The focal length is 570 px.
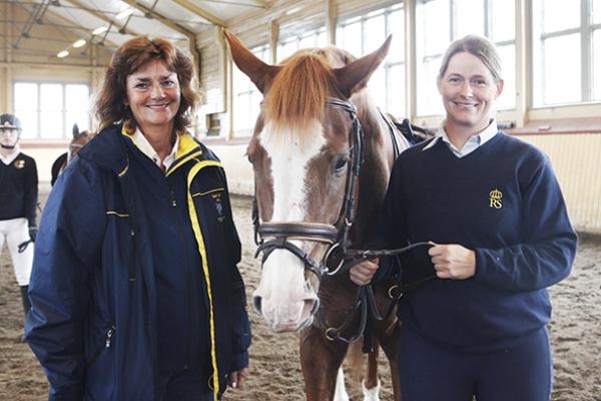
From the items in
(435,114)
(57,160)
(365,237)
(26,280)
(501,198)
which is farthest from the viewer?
(435,114)

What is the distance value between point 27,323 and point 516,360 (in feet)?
4.47

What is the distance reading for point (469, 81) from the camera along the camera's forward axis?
1.62 m

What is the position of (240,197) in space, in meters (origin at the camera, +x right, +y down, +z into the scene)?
(-1.63, -0.07, 15.53)

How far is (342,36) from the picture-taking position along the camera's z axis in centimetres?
1373

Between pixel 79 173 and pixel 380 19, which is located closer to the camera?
pixel 79 173

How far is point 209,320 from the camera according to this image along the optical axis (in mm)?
1778

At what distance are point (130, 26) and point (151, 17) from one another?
101 inches

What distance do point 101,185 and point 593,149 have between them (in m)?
8.25

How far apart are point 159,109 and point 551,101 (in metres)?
9.08

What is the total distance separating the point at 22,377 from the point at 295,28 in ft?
42.9

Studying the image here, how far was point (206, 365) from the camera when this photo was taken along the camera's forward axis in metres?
1.82

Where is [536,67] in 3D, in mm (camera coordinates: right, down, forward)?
(3948, -2221, 9492)

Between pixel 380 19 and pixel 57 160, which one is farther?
pixel 380 19

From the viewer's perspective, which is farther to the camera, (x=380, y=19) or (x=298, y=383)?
(x=380, y=19)

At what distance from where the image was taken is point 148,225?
1.68 metres

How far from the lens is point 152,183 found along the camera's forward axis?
5.71 feet

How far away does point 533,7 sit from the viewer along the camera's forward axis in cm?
930

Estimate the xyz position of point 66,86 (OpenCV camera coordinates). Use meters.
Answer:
(-9.73, -4.73, 23.59)

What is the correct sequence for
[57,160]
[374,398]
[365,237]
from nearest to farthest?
[365,237]
[374,398]
[57,160]

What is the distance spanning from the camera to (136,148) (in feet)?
5.70

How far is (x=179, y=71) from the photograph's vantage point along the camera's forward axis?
6.29ft

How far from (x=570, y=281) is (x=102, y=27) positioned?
60.5ft
